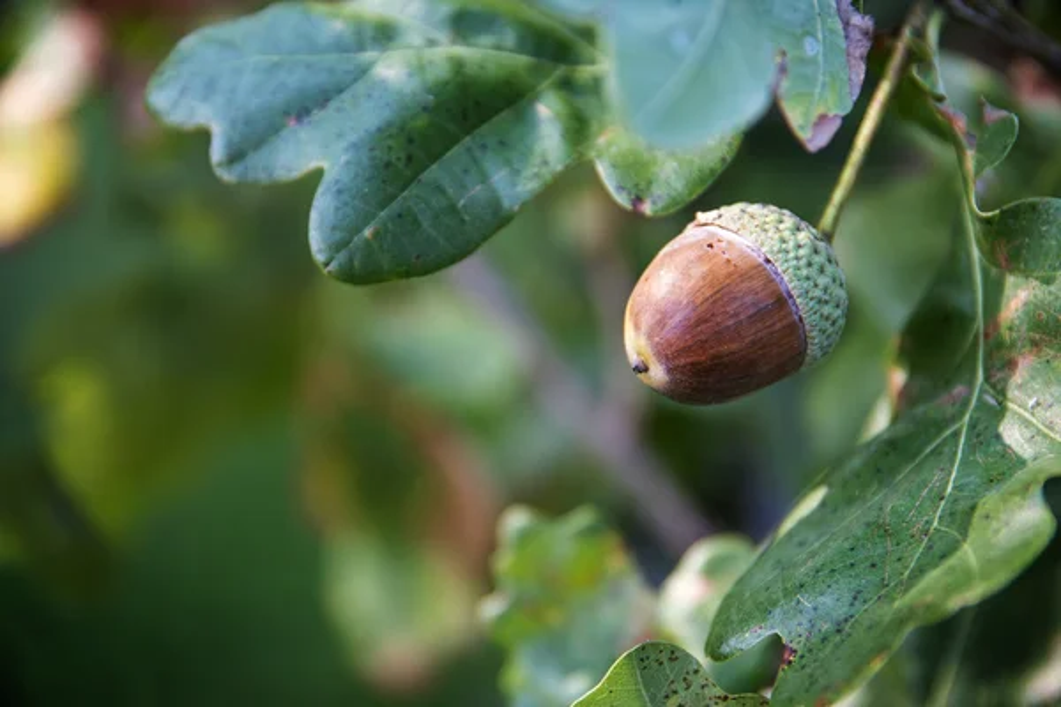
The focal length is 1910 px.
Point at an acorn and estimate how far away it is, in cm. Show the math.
Pixel: (734, 304)
Edges: (630, 364), (832, 250)
Span in the image = sqrt((832 - 630)^2 + (364 - 250)^2) = 232 px
True span: about 2.5 cm
Distance from the camera = focal length * true span / span in the image = 1910 * 2.5 / 232 = 20.6 cm
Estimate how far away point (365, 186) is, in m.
0.21
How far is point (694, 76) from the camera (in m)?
0.17
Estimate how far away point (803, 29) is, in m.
0.19
